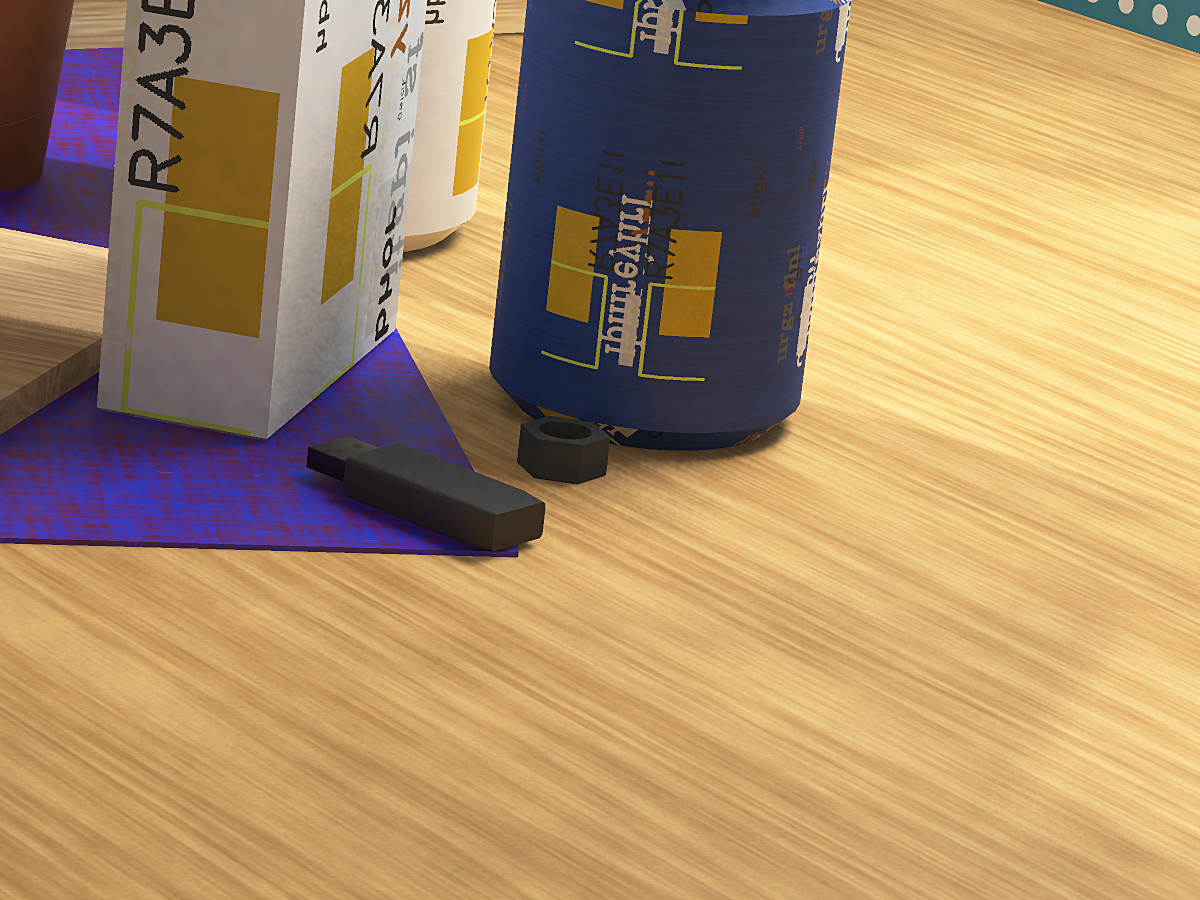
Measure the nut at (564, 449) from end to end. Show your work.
Physical size ≈ 1.8 cm
Opposite edges: (519, 443), (607, 456)
Apparent size = √((607 - 519)² + (456 - 443)²) = 89 px
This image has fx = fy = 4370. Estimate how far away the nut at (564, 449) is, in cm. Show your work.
Distance from the camera = focal length · physical size / apparent size = 4370 · 1.8 / 89 = 88.4 cm
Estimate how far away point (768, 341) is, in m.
0.91
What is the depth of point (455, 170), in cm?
102.5
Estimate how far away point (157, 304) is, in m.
0.88
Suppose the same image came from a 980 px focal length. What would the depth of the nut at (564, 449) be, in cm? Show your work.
Distance from the camera = focal length · physical size / apparent size = 980 · 1.8 / 89 = 19.8 cm
